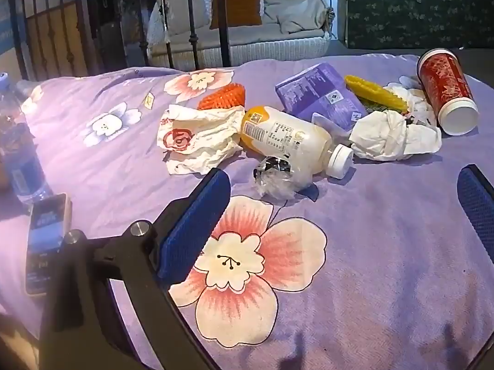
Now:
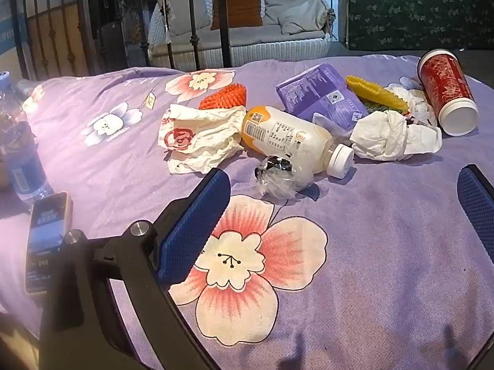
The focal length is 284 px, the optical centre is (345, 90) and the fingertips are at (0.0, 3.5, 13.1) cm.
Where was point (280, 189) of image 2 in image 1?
[279, 190]
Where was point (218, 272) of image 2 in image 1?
[218, 273]
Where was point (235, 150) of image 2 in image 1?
[234, 150]
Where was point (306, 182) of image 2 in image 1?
[305, 182]
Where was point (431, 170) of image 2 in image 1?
[431, 170]
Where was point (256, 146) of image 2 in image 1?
[255, 146]
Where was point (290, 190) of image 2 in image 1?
[289, 191]
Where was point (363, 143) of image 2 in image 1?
[363, 143]
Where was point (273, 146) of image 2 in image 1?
[272, 147]
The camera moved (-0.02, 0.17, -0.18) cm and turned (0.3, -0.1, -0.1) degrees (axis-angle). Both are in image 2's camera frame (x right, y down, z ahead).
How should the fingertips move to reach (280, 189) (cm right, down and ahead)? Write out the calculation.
In image 1: (279, 190)
Lens distortion: small
Without the rotation = (279, 190) rotated by (-0.3, 0.1, 0.1) degrees = (279, 192)
Shift in y = 192 - 189 = 3 px, too small to triangulate
Depth by eye ≈ 27.5 cm
Right of the camera ≈ -6.8 cm
Down from the camera ≈ 10.3 cm
From the fingertips = (right, down, depth) - fingertips = (-6.8, 10.3, 27.5) - (0.0, 3.5, 13.1) = (-6.8, 6.8, 14.4) cm
Would closing now pinch that exact spot? no
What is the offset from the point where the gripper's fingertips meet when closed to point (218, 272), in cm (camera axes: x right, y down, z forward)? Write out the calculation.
In image 1: (218, 273)
Lens distortion: too large to triangulate
Depth by eye ≈ 18.7 cm
Right of the camera ≈ -10.8 cm
Down from the camera ≈ 15.6 cm
From the fingertips = (right, down, depth) - fingertips = (-10.8, 15.6, 18.7) - (0.0, 3.5, 13.1) = (-10.8, 12.1, 5.6) cm
Would closing now pinch that exact spot? no
